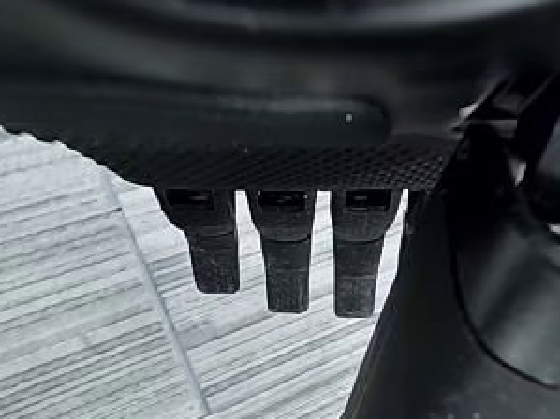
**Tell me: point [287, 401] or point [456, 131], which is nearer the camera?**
point [456, 131]

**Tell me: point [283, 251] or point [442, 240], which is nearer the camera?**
point [442, 240]

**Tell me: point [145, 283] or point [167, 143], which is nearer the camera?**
point [167, 143]

